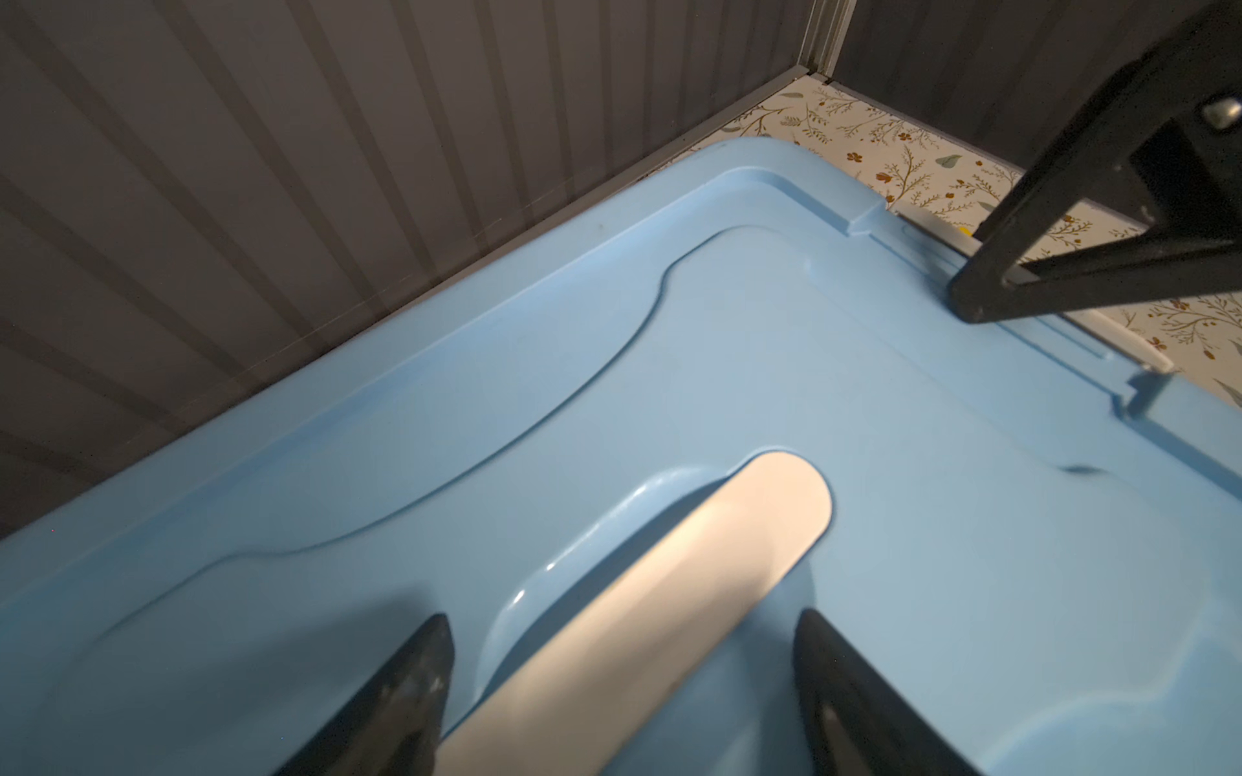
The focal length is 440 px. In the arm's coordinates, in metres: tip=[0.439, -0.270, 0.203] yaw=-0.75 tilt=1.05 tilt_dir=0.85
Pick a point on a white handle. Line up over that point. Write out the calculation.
White handle: at (592, 685)
Spot straight below the gripper: (619, 641)
Offset right in the image ~ -0.007 m
Offset up in the image ~ -0.008 m
Image right, in the arm's axes = (cos(yaw), sin(yaw)) = (cos(-0.75), sin(-0.75)) = (0.732, -0.682)
Image up, in the arm's axes = (-sin(yaw), cos(yaw)) = (0.682, 0.732)
Move = offset right * image right + offset up * image up = -0.007 * (0.732, -0.682) + (-0.008) * (0.682, 0.732) = (-0.011, -0.001) m
Goal = tip + move = (0.439, -0.270) + (-0.011, -0.001) = (0.428, -0.271) m
Length of the move = sqrt((-0.011)**2 + (-0.001)**2) = 0.011 m
Lined up to begin with (within 0.02 m)? 0.011 < 0.02, so yes
